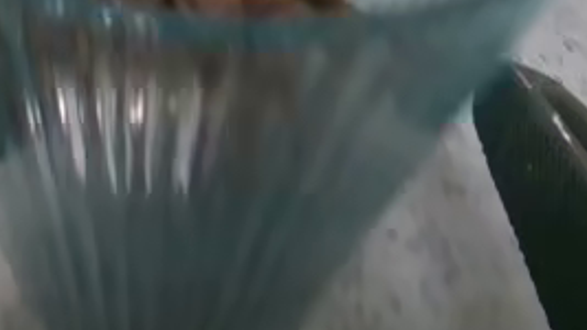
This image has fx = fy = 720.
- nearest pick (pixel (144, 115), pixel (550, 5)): pixel (144, 115)
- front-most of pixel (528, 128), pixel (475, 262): pixel (528, 128)
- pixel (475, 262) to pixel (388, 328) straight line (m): 0.028
